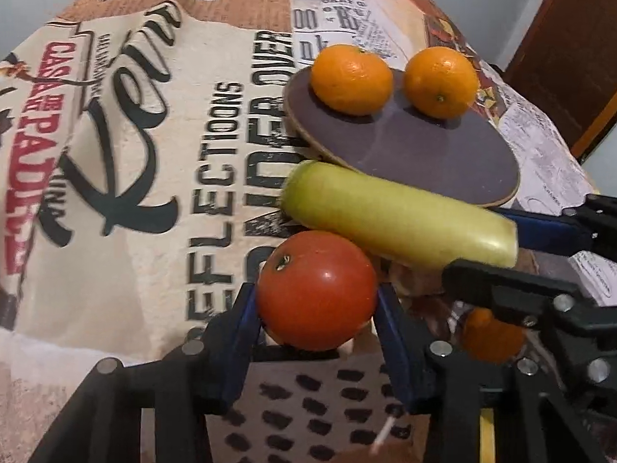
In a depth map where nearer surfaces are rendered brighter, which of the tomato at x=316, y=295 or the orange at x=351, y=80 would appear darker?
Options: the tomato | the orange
the orange
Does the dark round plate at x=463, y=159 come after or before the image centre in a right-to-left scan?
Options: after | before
before
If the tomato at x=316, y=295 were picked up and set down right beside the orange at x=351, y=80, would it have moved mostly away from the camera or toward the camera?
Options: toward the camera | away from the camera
away from the camera
